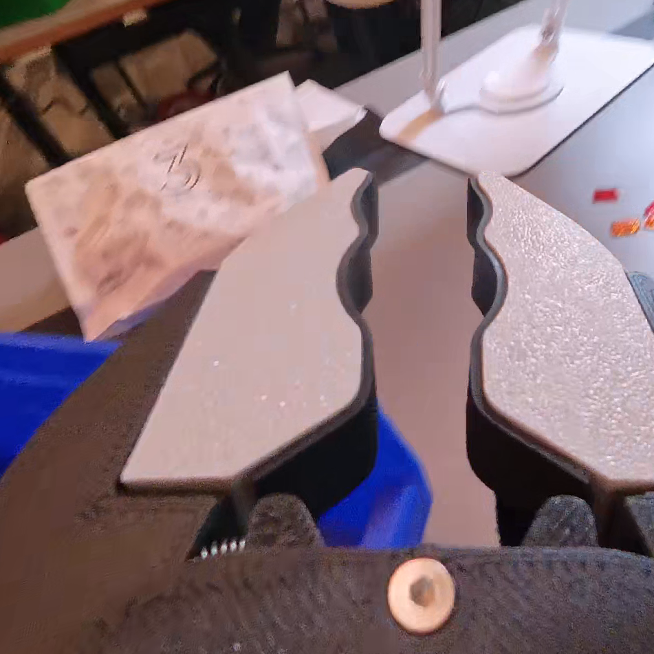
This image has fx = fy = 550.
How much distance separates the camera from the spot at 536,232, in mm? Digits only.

97

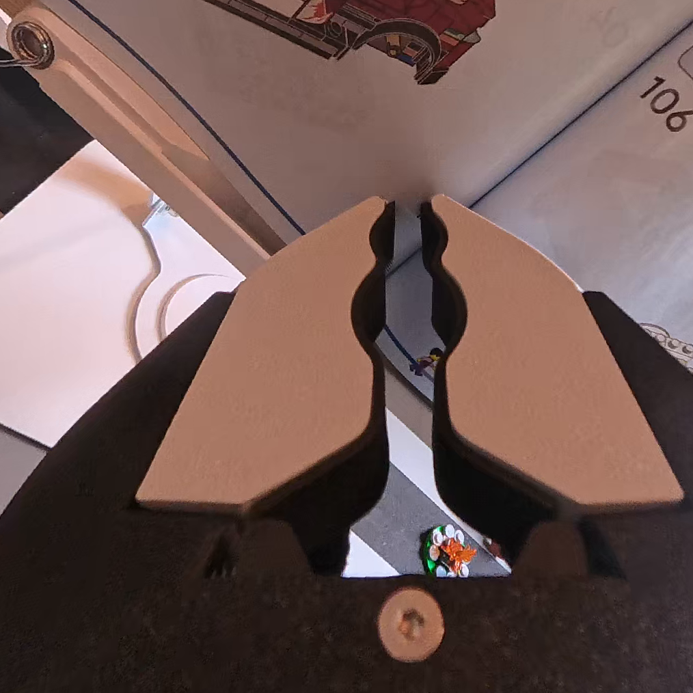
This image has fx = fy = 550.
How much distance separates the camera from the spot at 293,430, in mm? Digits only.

76

